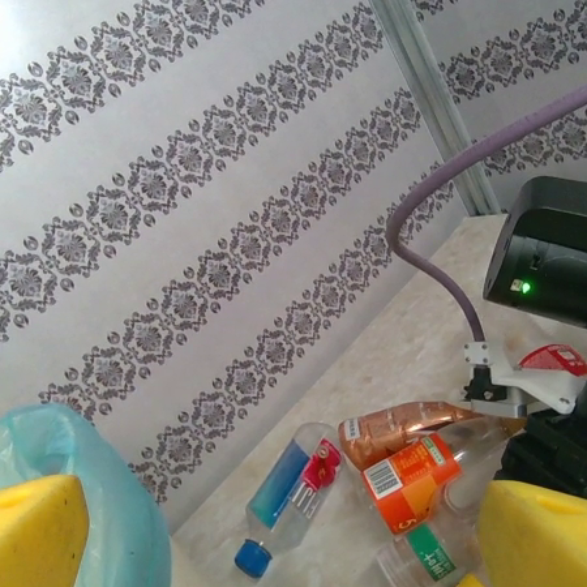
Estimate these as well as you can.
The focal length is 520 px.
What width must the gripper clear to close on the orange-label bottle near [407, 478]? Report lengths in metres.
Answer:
0.054
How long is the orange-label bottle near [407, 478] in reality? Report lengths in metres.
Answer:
0.076
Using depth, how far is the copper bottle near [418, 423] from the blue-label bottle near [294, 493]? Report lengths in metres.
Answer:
0.140
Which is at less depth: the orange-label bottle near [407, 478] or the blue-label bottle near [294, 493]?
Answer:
orange-label bottle
